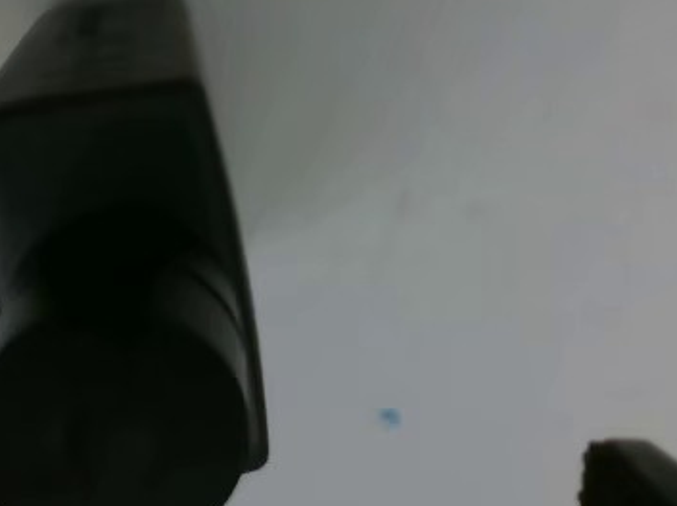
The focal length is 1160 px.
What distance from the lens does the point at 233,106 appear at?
0.245m

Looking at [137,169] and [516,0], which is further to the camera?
[516,0]

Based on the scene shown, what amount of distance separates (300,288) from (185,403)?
13.4 centimetres

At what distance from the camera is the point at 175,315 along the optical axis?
129 millimetres

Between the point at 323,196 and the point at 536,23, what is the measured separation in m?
0.058

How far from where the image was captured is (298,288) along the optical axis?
263 mm

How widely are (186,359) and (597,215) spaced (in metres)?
0.160

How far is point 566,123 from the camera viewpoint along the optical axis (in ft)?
0.849

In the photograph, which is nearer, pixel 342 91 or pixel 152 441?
pixel 152 441

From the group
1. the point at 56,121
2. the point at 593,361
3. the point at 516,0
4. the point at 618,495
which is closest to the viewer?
the point at 618,495

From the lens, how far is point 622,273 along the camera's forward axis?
0.274 meters

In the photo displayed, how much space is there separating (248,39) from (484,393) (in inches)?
4.02

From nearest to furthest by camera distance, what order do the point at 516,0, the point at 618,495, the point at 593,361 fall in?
1. the point at 618,495
2. the point at 516,0
3. the point at 593,361

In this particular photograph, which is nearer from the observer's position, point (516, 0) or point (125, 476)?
point (125, 476)

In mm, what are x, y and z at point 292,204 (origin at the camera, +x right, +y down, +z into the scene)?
(-10, -11, 255)

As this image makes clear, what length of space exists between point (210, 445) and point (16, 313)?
27 millimetres

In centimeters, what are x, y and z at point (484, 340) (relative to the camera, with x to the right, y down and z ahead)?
(3.4, 2.0, 27.5)

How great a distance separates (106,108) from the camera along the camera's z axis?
152 millimetres

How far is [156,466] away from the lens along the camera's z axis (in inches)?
5.13

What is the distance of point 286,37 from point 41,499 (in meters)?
0.136

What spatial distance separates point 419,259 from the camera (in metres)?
0.265

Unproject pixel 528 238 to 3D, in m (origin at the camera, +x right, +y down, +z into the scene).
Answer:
(0.043, -0.003, 0.268)

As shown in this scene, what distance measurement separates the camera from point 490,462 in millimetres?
288
